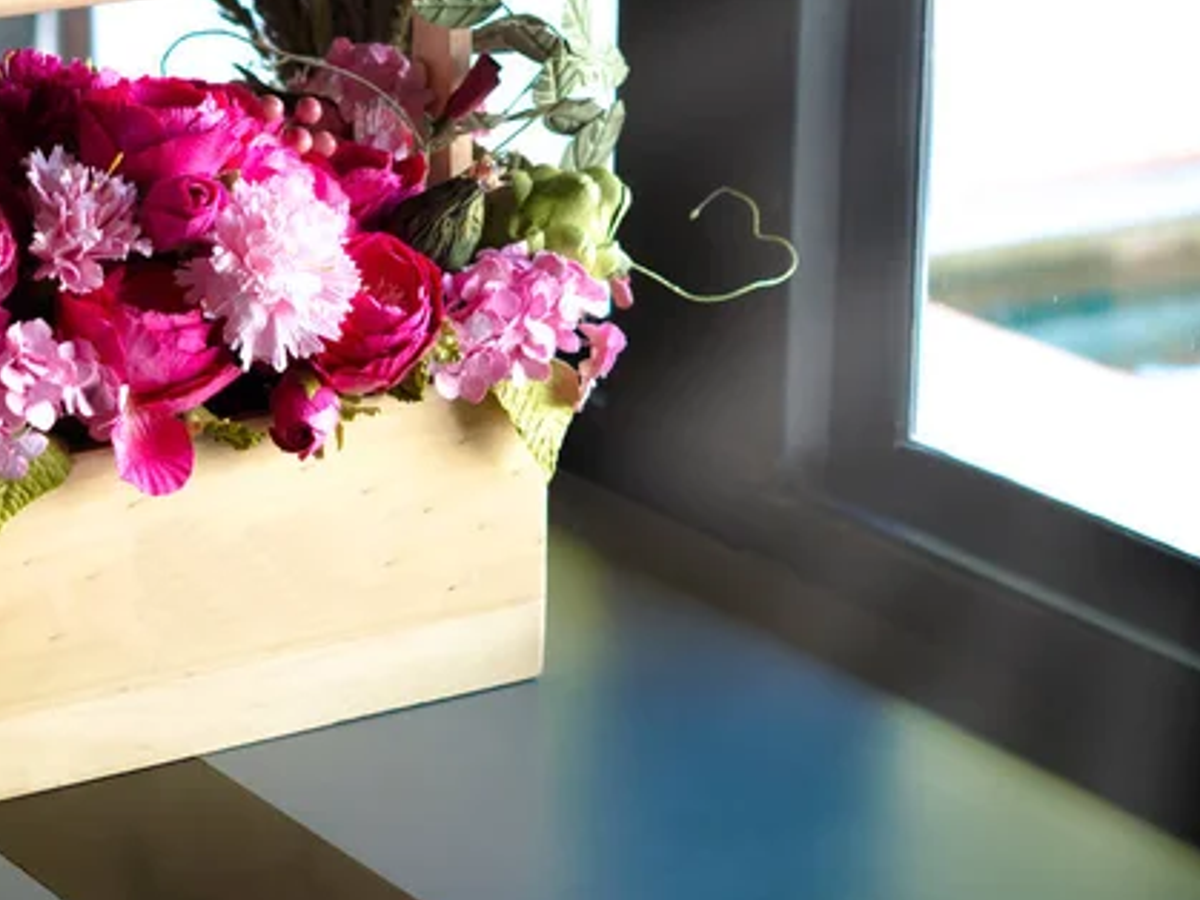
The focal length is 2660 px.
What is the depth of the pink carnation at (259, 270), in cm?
122.5
